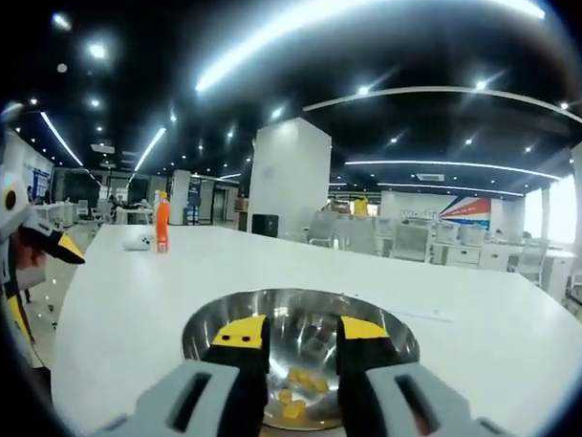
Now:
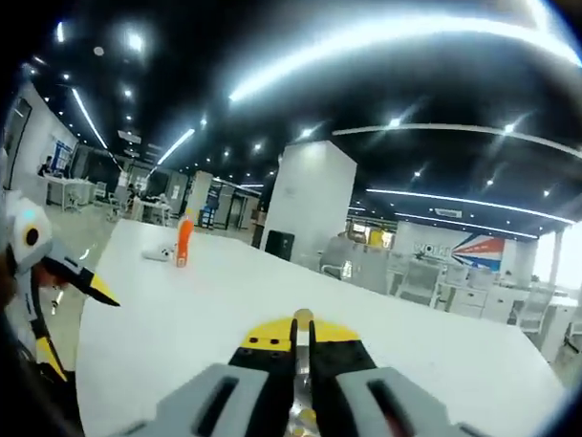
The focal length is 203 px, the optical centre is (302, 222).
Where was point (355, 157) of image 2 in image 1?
[329, 130]
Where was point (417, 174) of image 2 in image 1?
[394, 141]
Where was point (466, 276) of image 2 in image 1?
[457, 235]
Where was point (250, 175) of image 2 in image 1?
[228, 165]
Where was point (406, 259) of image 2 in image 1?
[394, 223]
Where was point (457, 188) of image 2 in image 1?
[436, 152]
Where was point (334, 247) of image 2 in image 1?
[319, 220]
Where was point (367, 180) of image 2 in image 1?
[344, 153]
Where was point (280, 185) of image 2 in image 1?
[257, 169]
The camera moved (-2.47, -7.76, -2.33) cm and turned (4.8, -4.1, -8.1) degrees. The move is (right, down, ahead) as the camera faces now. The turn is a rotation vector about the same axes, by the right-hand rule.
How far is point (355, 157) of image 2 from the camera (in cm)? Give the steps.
Same point in image 1: (329, 130)
Lens distortion: too large to triangulate
Estimated depth ≈ 398.1 cm
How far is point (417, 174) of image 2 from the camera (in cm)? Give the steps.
Same point in image 1: (394, 141)
Lens distortion: too large to triangulate
Estimated depth ≈ 378.7 cm
